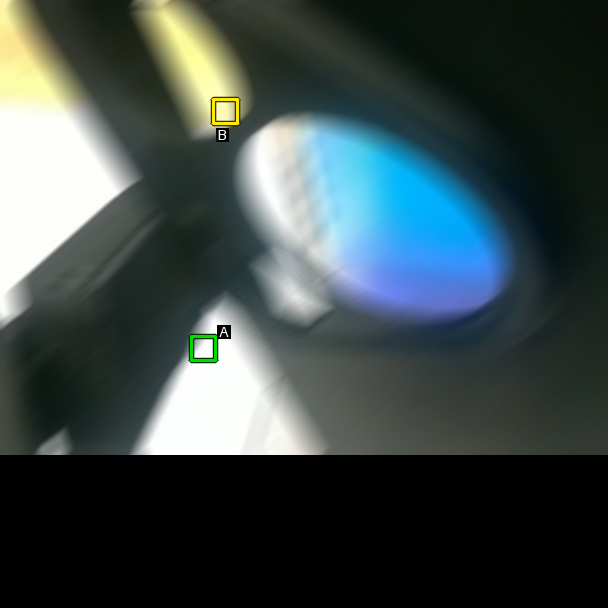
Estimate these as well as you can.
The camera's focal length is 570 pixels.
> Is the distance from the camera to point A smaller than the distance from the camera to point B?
yes
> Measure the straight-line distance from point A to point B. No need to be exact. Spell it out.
fourteen centimetres
